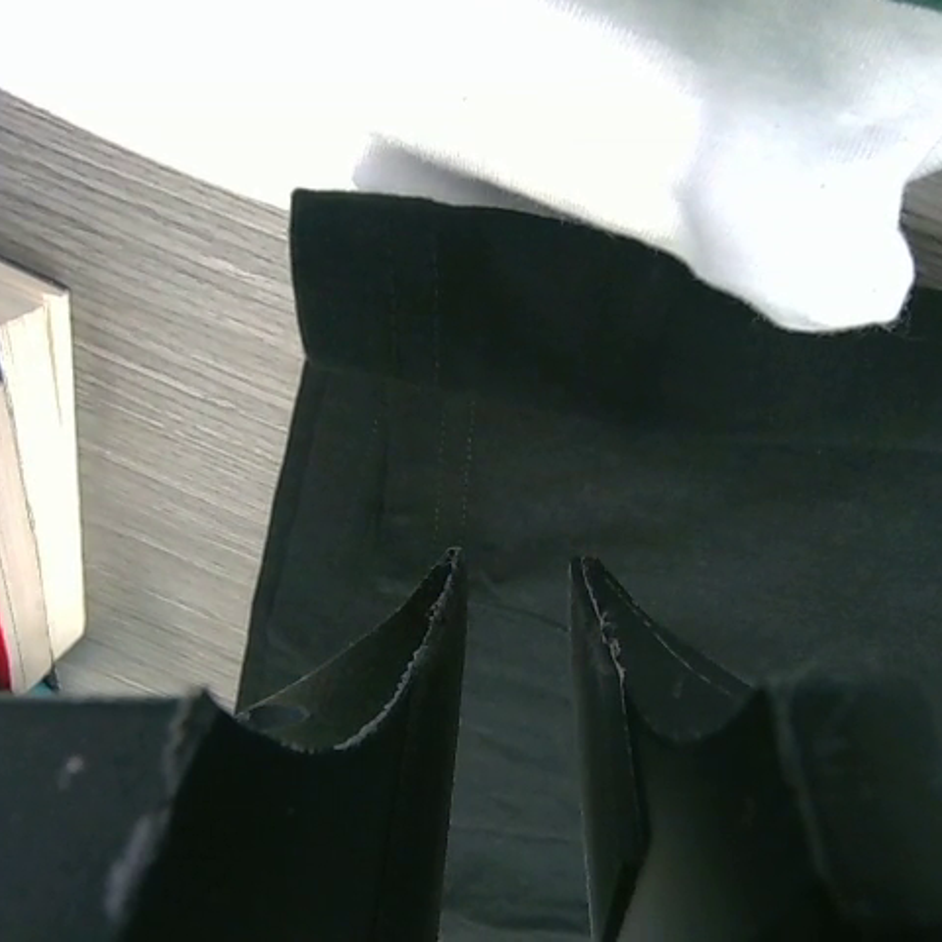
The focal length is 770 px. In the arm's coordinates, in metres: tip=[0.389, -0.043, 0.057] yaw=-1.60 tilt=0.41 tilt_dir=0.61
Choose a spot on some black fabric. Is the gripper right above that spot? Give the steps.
Black fabric: at (919, 499)
Spot straight below the gripper: (564, 468)
Error right in the picture ~ 0.077 m
Error up in the picture ~ 0.005 m, after correcting for the viewing angle (in raw pixels, the point is below the landing spot)
Picture right, in the arm's axes = (cos(yaw), sin(yaw)) = (cos(-1.60), sin(-1.60)) = (-0.029, -1.000)
Picture up, in the arm's axes = (-sin(yaw), cos(yaw)) = (1.000, -0.029)
Move = error right * picture right + error up * picture up = 0.077 * (-0.029, -1.000) + 0.005 * (1.000, -0.029) = (0.003, -0.077) m
New position = tip + move = (0.389, -0.043) + (0.003, -0.077) = (0.392, -0.120) m
Distance to move = sqrt(0.003**2 + (-0.077)**2) = 0.077 m
Lined up (within 0.02 m)? 0.077 >= 0.02, so no
